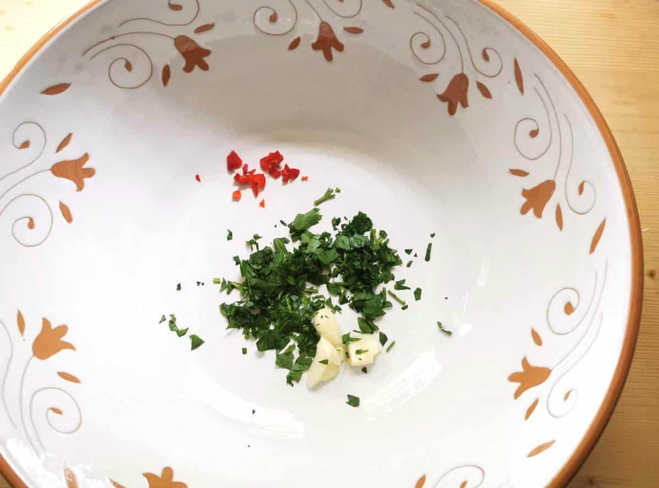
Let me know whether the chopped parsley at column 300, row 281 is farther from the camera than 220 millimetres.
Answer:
Yes
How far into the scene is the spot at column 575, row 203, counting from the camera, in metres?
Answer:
0.257
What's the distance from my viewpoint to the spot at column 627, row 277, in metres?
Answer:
0.237
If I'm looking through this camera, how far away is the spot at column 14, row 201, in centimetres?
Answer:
26.2
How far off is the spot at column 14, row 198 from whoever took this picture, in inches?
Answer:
10.4
